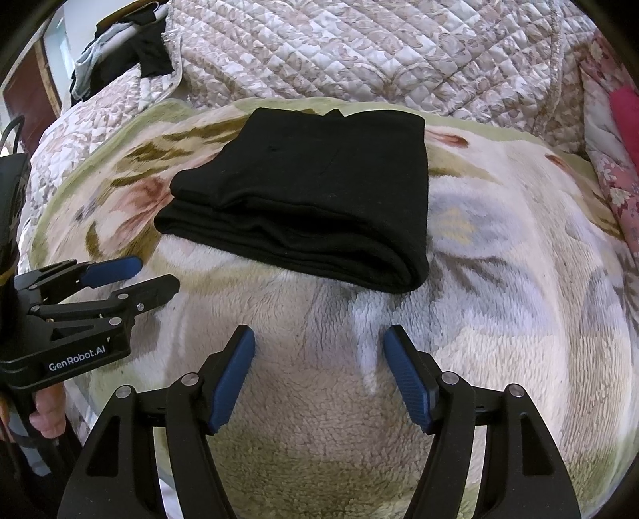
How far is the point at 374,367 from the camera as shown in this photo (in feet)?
0.342

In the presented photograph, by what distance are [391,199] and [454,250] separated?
61 mm

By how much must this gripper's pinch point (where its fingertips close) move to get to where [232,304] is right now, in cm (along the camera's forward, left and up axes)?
(0.2, 4.9, 1.6)

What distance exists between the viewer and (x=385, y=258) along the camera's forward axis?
0.359ft

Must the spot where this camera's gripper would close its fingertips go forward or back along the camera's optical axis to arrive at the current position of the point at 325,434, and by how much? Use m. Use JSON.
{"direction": "back", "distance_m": 0.041}

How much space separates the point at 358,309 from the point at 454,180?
0.469 feet

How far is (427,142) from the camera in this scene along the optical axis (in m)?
0.211

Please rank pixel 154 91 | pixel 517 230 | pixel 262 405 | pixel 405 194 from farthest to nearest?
1. pixel 154 91
2. pixel 517 230
3. pixel 405 194
4. pixel 262 405

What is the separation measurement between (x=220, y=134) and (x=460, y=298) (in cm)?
36.6

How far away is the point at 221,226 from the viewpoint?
0.493 feet

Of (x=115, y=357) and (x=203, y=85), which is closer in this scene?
(x=115, y=357)

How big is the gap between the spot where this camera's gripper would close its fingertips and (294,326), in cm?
1.7

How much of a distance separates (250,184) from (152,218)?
0.442 feet

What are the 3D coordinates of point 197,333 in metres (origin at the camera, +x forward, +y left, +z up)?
(0.122, 0.067, -0.037)

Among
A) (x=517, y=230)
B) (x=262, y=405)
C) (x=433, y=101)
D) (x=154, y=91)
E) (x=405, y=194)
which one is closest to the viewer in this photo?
(x=262, y=405)

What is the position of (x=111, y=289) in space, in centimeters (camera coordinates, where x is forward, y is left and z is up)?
(15.1, 17.3, -1.9)

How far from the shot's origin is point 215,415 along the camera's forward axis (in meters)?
0.061

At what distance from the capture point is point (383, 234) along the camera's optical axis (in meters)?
0.103

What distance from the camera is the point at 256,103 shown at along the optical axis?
34.3 centimetres

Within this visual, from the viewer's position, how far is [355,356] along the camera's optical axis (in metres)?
0.108

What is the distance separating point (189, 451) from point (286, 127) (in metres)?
0.242

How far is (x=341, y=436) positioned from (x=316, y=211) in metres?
0.103

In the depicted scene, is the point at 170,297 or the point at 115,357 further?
the point at 170,297

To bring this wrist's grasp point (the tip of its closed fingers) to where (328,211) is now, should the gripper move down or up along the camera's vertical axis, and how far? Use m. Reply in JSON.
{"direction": "up", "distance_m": 0.062}

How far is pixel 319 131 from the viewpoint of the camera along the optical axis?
0.627ft

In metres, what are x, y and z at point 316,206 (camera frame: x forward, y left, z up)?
(0.112, 0.001, 0.028)

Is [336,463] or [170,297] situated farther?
[170,297]
